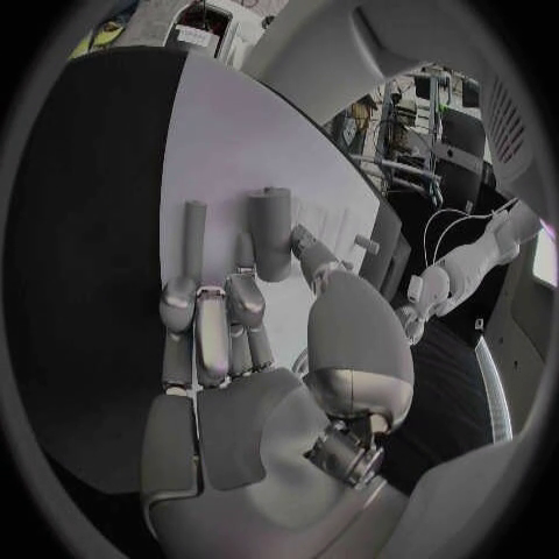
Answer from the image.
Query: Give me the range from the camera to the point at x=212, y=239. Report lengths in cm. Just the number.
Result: 11.6
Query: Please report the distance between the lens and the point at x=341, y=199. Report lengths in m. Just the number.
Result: 0.199
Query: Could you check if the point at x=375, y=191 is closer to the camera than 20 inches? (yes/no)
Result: yes
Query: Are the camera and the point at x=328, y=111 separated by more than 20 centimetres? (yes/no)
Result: yes
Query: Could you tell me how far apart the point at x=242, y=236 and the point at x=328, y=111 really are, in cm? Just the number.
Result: 32.1
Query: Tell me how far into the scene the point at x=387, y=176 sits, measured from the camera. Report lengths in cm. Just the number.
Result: 99.1
